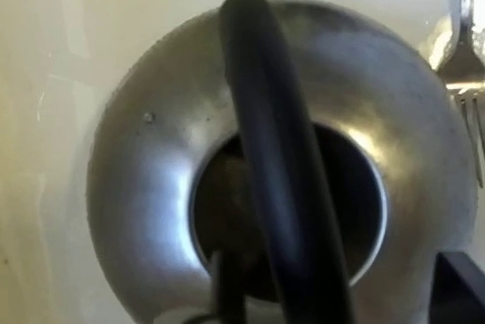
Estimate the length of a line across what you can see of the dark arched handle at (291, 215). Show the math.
Physical size ≈ 1.8 cm
Endpoints: (259, 223), (331, 206)
Size in pixels = √((331 - 259)² + (223 - 206)²) = 74 px
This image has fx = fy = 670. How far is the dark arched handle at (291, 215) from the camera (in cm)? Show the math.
Distance from the camera = focal length × physical size / size in pixels = 670 × 1.8 / 74 = 16.3 cm
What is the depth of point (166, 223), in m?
0.274
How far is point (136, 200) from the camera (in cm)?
28.0
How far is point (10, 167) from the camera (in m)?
0.386
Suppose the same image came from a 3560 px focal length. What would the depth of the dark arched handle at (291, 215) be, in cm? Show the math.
Distance from the camera = focal length × physical size / size in pixels = 3560 × 1.8 / 74 = 86.6 cm
